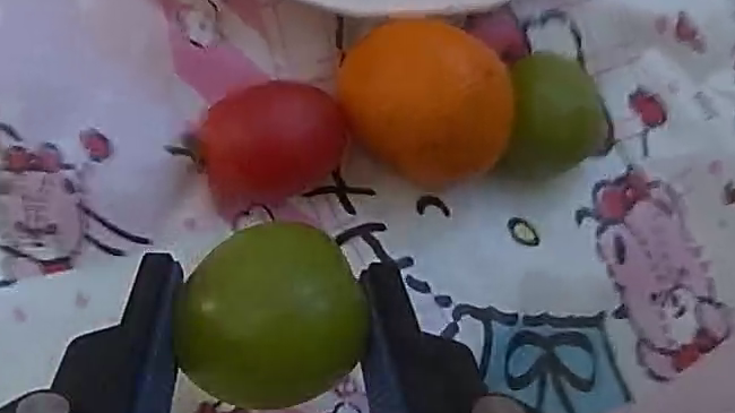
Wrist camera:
more remote of the green fruit located at x=271, y=319 and the orange located at x=429, y=100 = orange
the orange located at x=429, y=100 width estimate (cm) = 4.3
